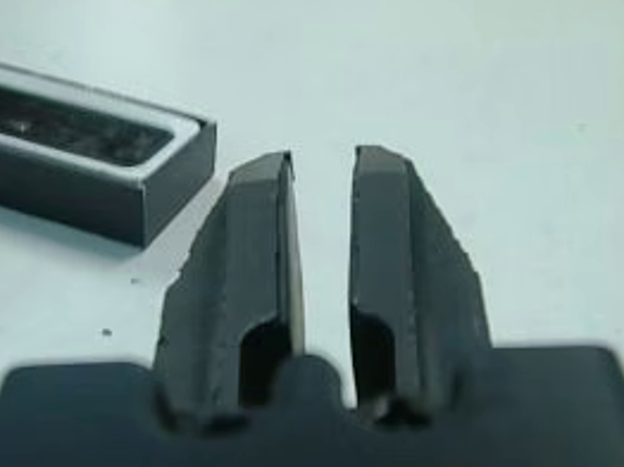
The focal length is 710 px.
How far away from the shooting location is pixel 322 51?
36.2cm

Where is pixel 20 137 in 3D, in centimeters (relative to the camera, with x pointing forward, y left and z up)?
(21.9, 9.0, 3.0)

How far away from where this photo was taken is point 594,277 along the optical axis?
23.5 centimetres

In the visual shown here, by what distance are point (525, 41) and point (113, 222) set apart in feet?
0.97

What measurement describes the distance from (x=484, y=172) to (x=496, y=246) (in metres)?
0.05

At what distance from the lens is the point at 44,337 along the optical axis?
0.607 feet

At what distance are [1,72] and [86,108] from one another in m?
0.04

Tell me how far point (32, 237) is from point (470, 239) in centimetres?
14.1

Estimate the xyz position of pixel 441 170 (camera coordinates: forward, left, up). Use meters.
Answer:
(0.278, -0.051, 0.025)

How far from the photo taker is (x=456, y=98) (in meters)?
0.33

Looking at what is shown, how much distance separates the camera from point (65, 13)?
1.192 feet

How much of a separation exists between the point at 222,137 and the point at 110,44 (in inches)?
3.99

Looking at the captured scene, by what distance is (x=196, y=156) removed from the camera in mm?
235

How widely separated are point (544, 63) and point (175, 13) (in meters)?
0.21

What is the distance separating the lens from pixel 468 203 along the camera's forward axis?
260 millimetres

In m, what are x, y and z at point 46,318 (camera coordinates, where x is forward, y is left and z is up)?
(0.190, 0.070, -0.022)

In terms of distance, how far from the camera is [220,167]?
0.847 feet

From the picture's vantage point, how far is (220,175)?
253mm
